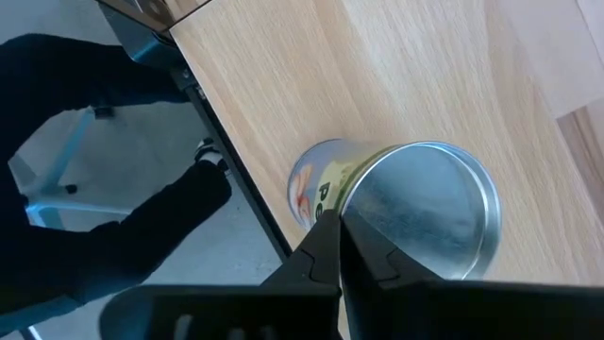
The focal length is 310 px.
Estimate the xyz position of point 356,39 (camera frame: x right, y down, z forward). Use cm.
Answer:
(3.3, -8.2, 19.0)

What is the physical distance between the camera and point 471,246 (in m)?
0.13

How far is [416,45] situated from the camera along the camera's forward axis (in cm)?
18.7

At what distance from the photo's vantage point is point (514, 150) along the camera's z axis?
0.631ft

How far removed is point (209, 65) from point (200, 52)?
0.01 meters

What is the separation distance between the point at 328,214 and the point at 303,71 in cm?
12.5

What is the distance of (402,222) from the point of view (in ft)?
0.44

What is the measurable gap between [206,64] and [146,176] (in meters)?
0.95

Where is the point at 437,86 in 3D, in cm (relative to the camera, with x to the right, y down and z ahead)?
(8.3, -5.3, 19.0)

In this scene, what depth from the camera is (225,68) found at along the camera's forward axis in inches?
7.90

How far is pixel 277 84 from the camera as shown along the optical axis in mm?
199

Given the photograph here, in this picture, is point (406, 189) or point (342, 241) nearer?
point (342, 241)

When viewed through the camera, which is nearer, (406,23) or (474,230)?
(474,230)

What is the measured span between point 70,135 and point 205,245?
0.59 metres

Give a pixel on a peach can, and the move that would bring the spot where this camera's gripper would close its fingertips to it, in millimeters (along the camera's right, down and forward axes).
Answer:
(414, 208), offset (38, -3, 25)

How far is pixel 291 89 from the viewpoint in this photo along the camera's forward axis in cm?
19.9

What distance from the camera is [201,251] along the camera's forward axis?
3.428 feet

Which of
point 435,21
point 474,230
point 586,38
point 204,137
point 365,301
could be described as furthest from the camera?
point 204,137
